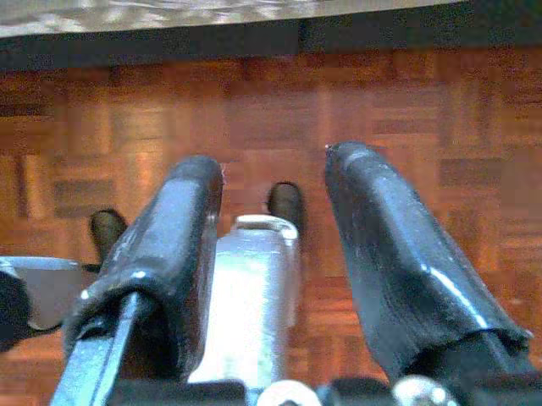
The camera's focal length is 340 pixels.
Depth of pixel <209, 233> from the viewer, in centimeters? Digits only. 7.1
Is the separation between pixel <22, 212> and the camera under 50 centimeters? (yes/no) No
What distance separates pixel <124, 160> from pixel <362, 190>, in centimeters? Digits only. 70.0
